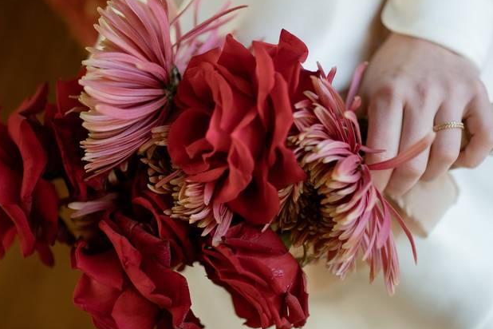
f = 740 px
**Question:** Estimate the physical length of the red rose seen at column 239, row 123 from the picture.
A) 4.5 centimeters B) 1.0 centimeters C) 9.8 centimeters D) 2.1 centimeters
**Answer:** C

**Question:** How far is the red rose seen at column 239, row 123 to the pink chrysanthemum flower seen at column 340, row 187?
A) 20.5 centimeters B) 13.0 centimeters C) 8.3 centimeters
**Answer:** C

**Question:** Before I go further, how long is the pink chrysanthemum flower seen at column 340, row 187?
A) 14.9 centimeters B) 7.0 centimeters
**Answer:** A

